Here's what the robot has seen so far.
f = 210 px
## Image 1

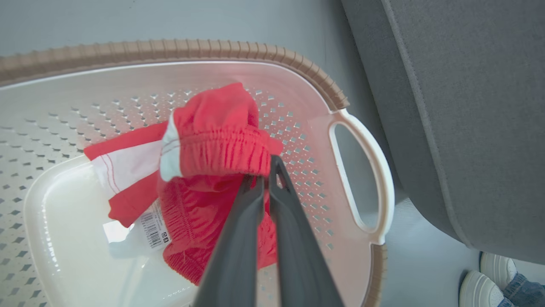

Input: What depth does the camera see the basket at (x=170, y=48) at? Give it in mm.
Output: 127 mm, roughly.
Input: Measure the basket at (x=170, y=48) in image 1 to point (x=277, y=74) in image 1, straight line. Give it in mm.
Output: It comes to 80 mm.
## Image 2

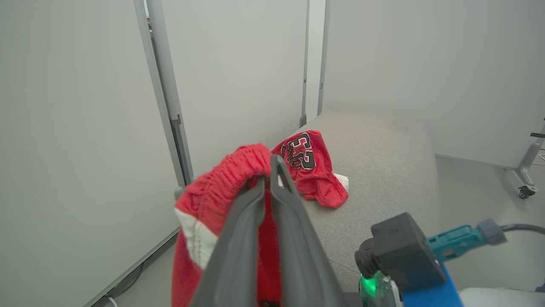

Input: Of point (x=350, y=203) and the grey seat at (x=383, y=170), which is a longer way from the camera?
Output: The grey seat at (x=383, y=170) is the more distant one.
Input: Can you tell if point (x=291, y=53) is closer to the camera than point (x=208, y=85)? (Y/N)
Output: N.
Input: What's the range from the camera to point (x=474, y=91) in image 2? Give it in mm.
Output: It's roughly 1093 mm from the lens.
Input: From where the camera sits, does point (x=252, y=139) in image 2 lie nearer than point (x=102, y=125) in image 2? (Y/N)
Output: N.
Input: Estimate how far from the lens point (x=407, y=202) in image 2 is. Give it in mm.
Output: 486 mm, roughly.
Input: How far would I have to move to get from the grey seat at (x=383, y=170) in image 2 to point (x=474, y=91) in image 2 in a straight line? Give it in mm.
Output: Best guess: 997 mm.
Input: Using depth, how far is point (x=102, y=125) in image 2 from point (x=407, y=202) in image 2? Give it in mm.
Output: Just about 775 mm.
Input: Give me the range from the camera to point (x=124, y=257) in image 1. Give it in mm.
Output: The camera is 214 mm from point (x=124, y=257) in image 1.
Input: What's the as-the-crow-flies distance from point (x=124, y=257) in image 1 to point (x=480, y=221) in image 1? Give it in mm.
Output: Just about 419 mm.
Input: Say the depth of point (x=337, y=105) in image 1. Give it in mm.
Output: Estimated at 170 mm.
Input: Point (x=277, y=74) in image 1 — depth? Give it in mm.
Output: About 170 mm.
